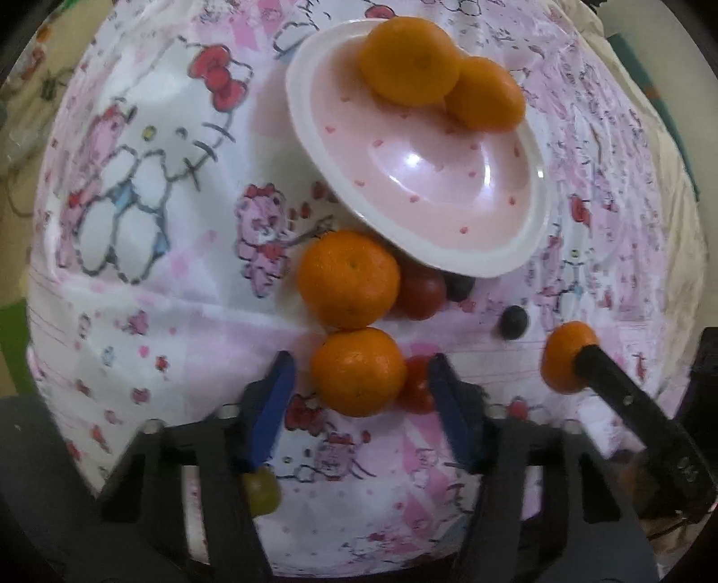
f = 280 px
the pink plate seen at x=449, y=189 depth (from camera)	0.16 m
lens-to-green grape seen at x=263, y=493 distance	0.09 m
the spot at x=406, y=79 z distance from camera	0.12 m
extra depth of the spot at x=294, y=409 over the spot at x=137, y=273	0.03 m
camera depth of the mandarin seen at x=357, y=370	0.11 m
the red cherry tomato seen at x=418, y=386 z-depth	0.13 m
